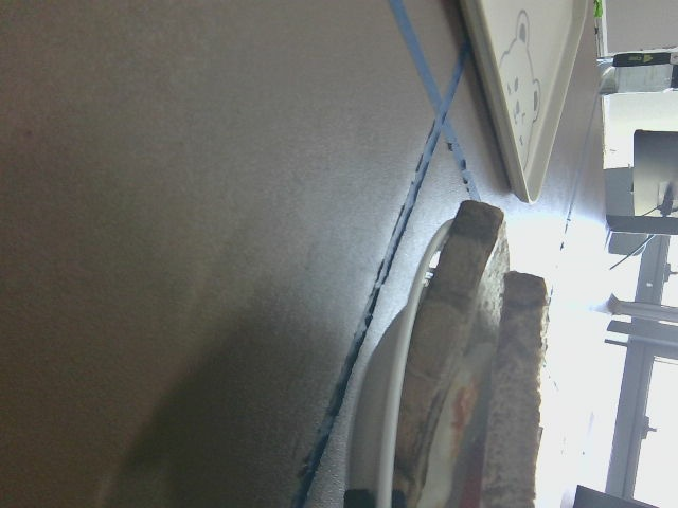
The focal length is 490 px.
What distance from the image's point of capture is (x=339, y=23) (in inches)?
7.18

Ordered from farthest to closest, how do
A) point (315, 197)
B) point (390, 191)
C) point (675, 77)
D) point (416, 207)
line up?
point (675, 77)
point (416, 207)
point (390, 191)
point (315, 197)

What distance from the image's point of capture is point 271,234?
166mm

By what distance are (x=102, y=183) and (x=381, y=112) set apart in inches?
5.22

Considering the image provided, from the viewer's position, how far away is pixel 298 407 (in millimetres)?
191

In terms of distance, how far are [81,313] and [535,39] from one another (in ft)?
1.325

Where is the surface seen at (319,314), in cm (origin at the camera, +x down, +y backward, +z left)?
(2.3, -19.4, 0.8)

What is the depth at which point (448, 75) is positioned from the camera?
26.8cm

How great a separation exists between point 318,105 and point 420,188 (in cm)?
9.5

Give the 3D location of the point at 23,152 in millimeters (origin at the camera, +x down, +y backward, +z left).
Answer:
(-21, -101, 65)

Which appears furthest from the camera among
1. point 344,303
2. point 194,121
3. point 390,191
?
point 390,191

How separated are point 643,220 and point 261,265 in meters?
1.191

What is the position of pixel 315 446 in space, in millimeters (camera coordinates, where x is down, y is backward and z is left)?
(79, -204, 10)

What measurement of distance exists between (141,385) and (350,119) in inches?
4.89

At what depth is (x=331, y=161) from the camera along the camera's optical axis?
18.9cm

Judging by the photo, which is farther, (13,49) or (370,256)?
(370,256)

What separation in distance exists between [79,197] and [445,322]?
10.3 centimetres

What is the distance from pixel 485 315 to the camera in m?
0.158

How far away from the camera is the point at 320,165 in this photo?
18.3cm

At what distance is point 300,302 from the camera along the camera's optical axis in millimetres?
184

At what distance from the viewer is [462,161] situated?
30.0 centimetres

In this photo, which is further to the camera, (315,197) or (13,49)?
(315,197)

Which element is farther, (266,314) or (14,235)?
(266,314)
